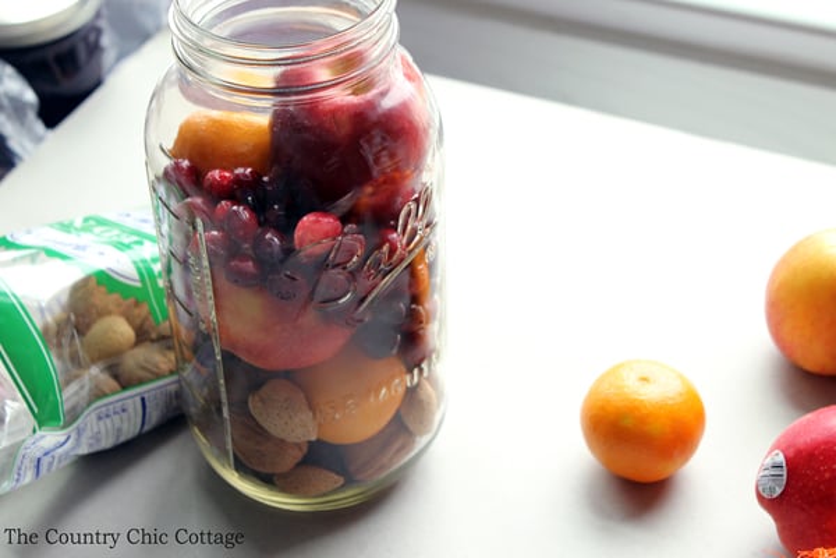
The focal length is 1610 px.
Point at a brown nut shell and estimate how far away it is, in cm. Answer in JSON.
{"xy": [264, 447], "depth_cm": 71.5}
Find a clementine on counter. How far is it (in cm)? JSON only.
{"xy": [643, 420], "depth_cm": 73.0}
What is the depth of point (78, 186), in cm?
92.7
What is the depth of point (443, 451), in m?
0.778
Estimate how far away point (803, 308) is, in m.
0.774
